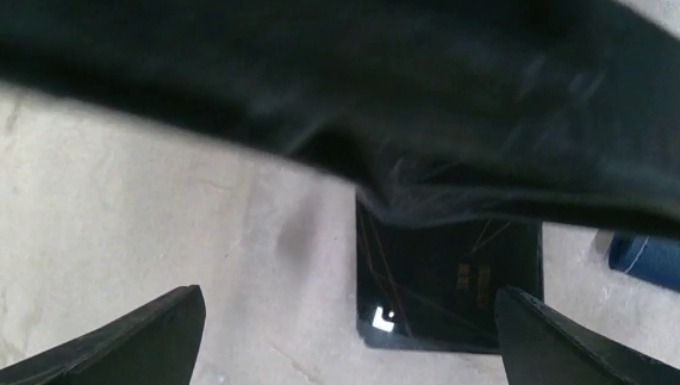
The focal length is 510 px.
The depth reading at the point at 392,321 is 16.1 cm.
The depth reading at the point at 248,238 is 18.1 cm.
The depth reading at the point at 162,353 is 11.8 cm.
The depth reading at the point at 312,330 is 18.2 cm.
